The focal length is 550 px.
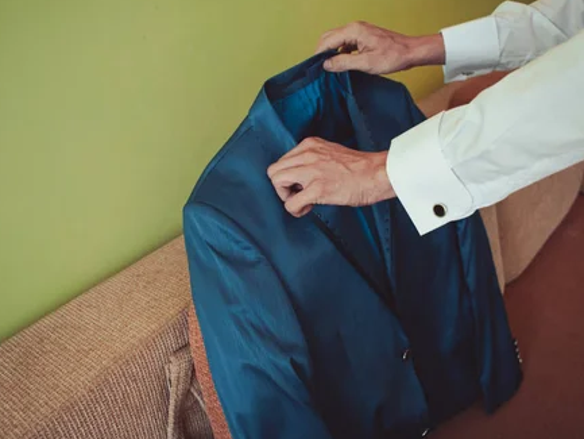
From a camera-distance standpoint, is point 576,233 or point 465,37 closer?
point 465,37

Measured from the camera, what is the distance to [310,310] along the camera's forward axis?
2.79 feet

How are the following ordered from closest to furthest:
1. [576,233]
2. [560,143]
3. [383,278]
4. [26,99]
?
[560,143]
[26,99]
[383,278]
[576,233]

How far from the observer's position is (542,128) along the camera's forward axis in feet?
2.20

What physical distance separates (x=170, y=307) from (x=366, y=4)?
89 centimetres

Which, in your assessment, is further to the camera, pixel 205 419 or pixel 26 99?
pixel 205 419

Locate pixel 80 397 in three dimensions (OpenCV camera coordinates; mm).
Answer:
(-295, 249, 788)

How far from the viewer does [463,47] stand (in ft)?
3.48

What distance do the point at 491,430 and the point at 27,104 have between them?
110 centimetres

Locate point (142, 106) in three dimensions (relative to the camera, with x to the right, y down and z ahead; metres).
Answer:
(-0.26, -0.19, 0.95)

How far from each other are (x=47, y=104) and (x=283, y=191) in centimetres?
38

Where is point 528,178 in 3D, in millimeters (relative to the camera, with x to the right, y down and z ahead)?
(315, -54, 715)

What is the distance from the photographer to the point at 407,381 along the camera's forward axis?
1004 mm

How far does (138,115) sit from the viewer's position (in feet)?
3.10

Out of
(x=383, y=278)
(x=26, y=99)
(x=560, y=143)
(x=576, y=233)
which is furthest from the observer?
(x=576, y=233)

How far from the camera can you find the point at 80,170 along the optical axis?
2.94 feet

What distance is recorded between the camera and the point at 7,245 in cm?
85

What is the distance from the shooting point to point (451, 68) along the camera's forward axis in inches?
42.6

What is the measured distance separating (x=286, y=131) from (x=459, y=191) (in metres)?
0.26

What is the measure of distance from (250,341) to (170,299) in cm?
21

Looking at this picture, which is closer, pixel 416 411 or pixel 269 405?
pixel 269 405

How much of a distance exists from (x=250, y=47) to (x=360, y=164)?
1.48ft

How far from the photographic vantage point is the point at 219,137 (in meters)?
1.10
